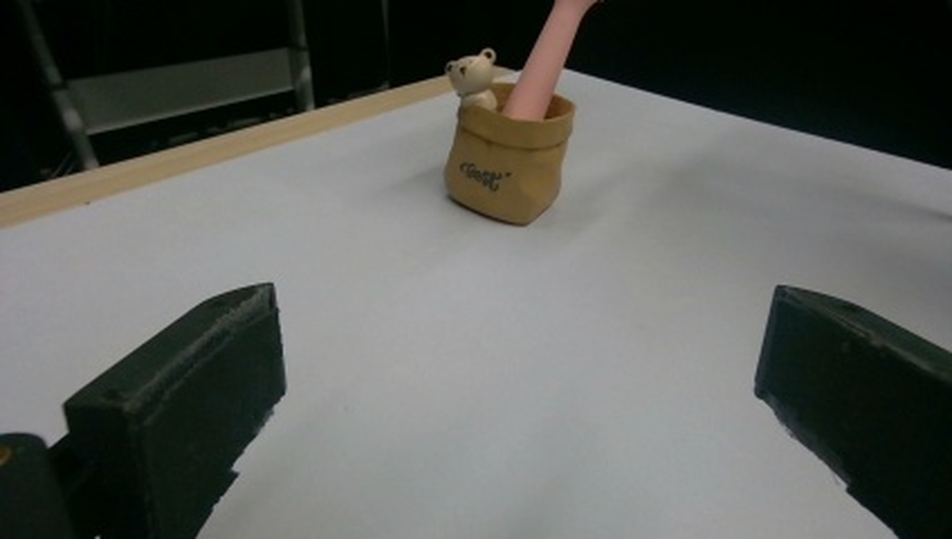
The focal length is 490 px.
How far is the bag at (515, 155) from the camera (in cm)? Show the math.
Actual size ≈ 7.3 cm
Edge pixels: (454, 144), (560, 164)
Apparent size = sqrt((560 - 454)^2 + (164 - 144)^2) = 108 px
Depth = focal length * actual size / apparent size = 490 * 7.3 / 108 = 33.1 cm
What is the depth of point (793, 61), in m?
0.701
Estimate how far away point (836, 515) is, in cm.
19.0
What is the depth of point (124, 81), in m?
1.444
